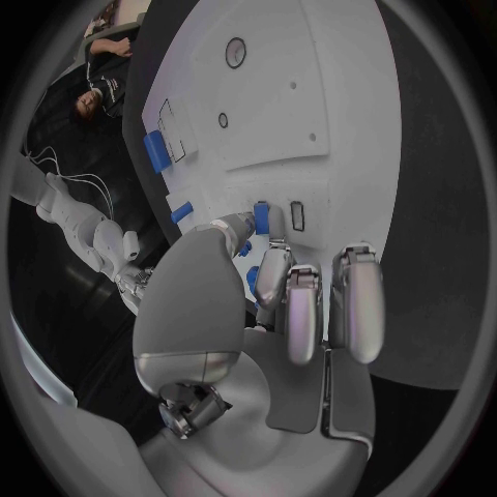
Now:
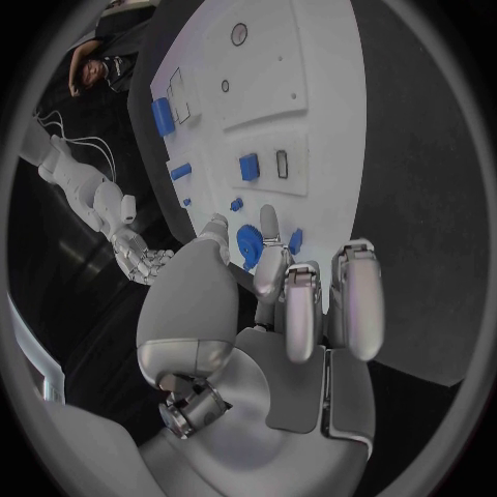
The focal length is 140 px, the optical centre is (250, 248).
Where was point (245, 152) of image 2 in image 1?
[253, 199]
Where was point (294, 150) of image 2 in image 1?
[313, 202]
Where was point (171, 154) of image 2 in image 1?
[170, 189]
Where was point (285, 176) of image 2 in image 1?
[301, 228]
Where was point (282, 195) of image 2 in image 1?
[296, 244]
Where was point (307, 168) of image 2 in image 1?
[327, 221]
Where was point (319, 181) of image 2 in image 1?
[340, 233]
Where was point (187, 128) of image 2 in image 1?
[185, 164]
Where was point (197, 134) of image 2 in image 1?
[195, 171]
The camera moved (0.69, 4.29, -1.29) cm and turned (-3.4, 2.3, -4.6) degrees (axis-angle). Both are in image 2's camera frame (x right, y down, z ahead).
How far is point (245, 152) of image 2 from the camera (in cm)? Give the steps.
Same point in image 1: (253, 199)
Lens distortion: too large to triangulate
Depth ≈ 15.2 cm
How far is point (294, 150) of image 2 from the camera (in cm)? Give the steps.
Same point in image 1: (313, 202)
Lens distortion: too large to triangulate
Depth ≈ 11.7 cm
